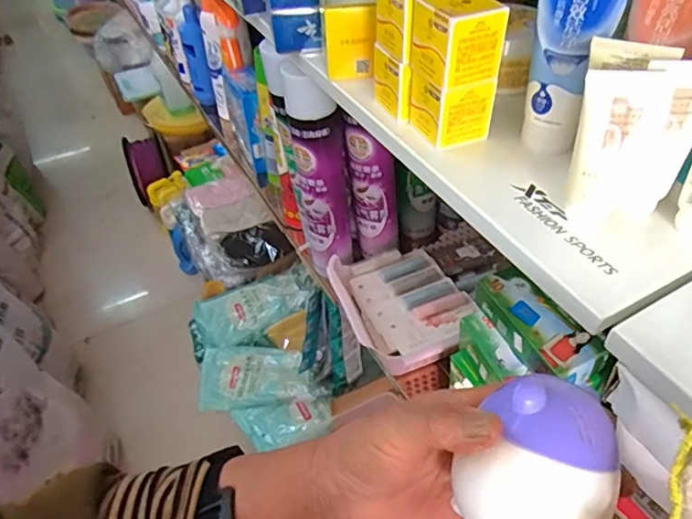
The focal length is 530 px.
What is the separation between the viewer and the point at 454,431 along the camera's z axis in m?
0.235

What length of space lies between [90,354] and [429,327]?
1.432 meters

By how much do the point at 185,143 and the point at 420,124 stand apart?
1790 mm

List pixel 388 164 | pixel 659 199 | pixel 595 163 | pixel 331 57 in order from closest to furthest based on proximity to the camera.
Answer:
pixel 595 163, pixel 659 199, pixel 331 57, pixel 388 164

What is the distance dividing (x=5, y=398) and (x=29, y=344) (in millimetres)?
312

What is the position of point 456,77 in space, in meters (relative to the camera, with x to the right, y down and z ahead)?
(0.083, -0.137, 0.395)

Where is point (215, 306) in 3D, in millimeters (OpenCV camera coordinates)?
(-336, 121, 1385)

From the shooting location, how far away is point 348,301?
0.746 metres

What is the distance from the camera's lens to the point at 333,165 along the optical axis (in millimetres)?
705

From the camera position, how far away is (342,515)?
290mm

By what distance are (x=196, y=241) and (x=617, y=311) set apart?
137.9 cm

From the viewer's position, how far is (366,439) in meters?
0.276

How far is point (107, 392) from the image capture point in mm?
1815

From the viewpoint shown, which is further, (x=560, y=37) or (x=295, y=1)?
(x=295, y=1)

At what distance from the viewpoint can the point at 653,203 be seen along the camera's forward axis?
0.366m

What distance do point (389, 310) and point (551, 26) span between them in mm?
432

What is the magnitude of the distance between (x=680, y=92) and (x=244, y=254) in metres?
1.248

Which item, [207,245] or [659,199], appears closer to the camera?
[659,199]

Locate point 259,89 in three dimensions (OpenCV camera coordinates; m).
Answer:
(-0.146, -0.287, 0.903)

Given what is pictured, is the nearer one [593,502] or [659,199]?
[593,502]

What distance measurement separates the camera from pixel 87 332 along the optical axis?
179.4 centimetres

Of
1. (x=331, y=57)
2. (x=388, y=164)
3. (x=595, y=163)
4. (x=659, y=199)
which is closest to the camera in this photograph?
(x=595, y=163)

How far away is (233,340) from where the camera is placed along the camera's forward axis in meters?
1.329
